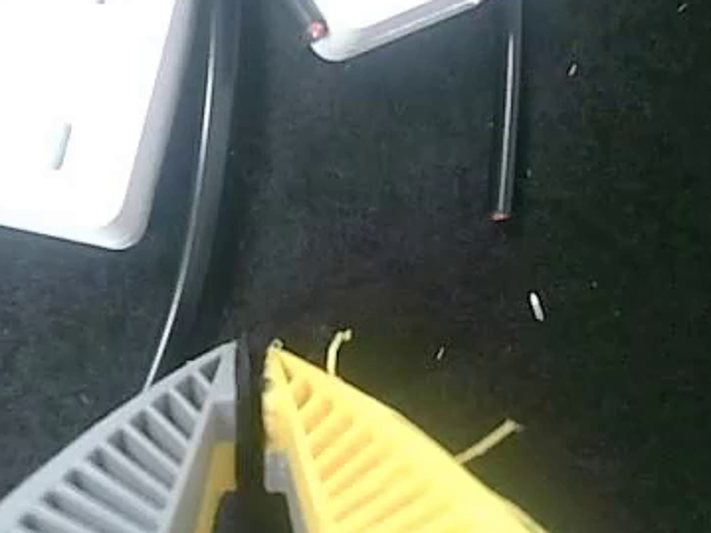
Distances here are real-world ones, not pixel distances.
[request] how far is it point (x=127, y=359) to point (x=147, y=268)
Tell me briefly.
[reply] Best guess: 1.5 cm.
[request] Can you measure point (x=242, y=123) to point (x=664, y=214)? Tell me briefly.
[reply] About 7.5 cm, straight-line.
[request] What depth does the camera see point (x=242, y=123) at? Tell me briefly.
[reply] The depth is 15.6 cm.
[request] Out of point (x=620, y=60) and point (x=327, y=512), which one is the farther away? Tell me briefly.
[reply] Probably point (x=620, y=60).
